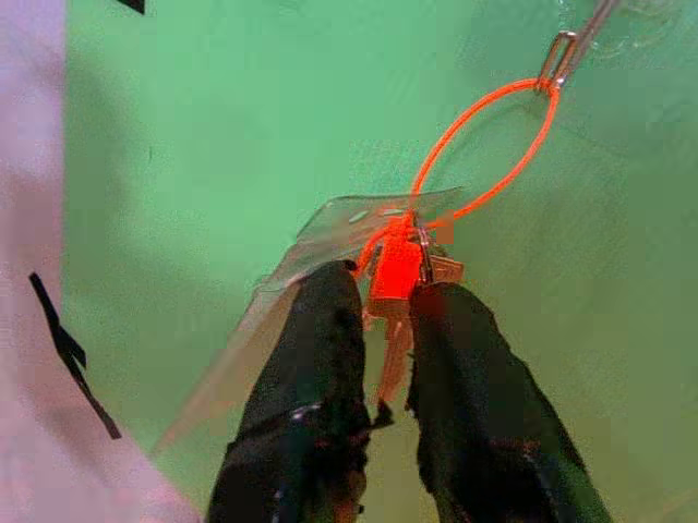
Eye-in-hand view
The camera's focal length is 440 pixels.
Which has the lower depth value, the spot at pixel x=108, y=221 or the spot at pixel x=650, y=48? Comparing how far the spot at pixel x=108, y=221 and the spot at pixel x=650, y=48 are from the camera, the nearer is the spot at pixel x=650, y=48.
Which has the lower depth value, the spot at pixel x=108, y=352 or the spot at pixel x=154, y=269? Comparing how far the spot at pixel x=108, y=352 and the spot at pixel x=154, y=269 are from the camera, the nearer is the spot at pixel x=154, y=269.
Which has the lower depth value, the spot at pixel x=263, y=222 or the spot at pixel x=96, y=155? Comparing how far the spot at pixel x=263, y=222 and the spot at pixel x=96, y=155 are from the camera, the nearer is the spot at pixel x=263, y=222.
Is distance camera to the spot at pixel x=490, y=55 smaller than 2 inches? Yes or no? no
